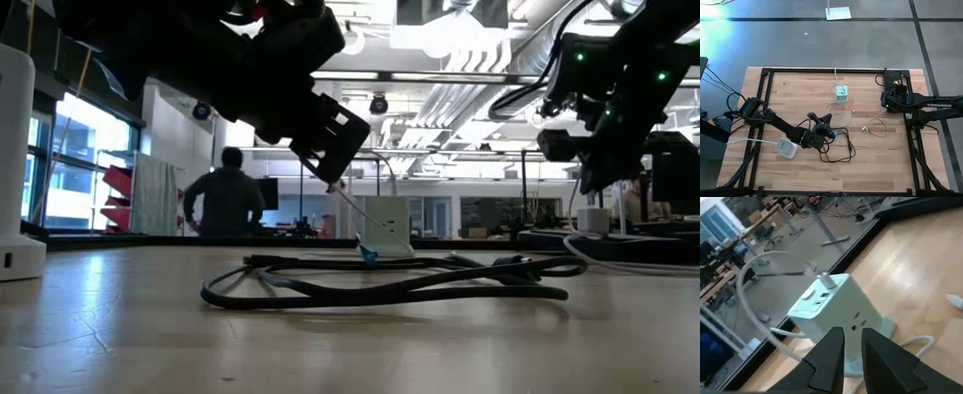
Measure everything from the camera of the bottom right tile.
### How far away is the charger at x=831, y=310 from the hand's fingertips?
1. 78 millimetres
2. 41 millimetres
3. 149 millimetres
3

